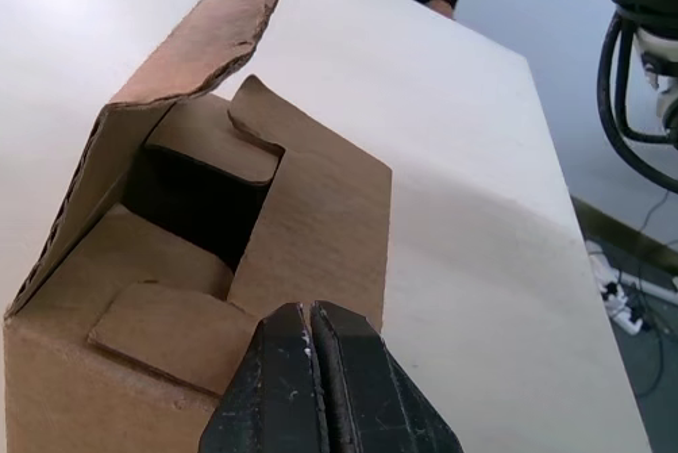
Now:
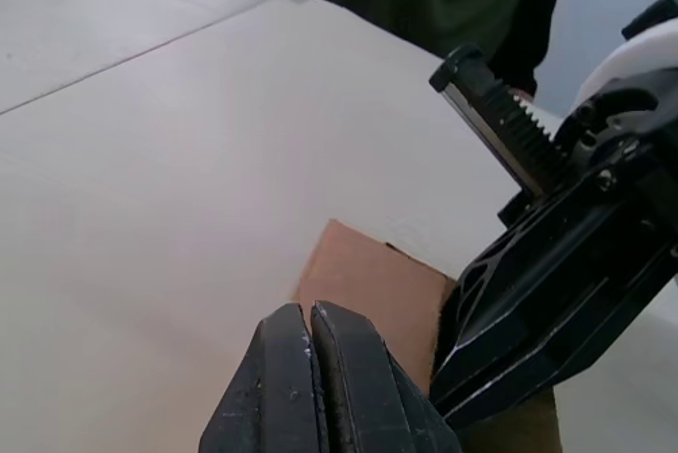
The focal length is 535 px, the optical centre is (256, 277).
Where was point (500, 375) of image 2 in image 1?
moved
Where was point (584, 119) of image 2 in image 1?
moved
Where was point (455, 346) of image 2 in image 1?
moved
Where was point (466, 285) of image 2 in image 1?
moved
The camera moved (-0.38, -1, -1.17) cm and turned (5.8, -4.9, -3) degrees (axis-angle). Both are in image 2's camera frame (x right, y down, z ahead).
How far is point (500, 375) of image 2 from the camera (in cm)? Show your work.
Same point in image 1: it moved, so can't triangulate
Depth ~ 10.6 cm
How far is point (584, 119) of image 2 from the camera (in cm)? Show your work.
Same point in image 1: it moved, so can't triangulate
Depth ~ 14.3 cm
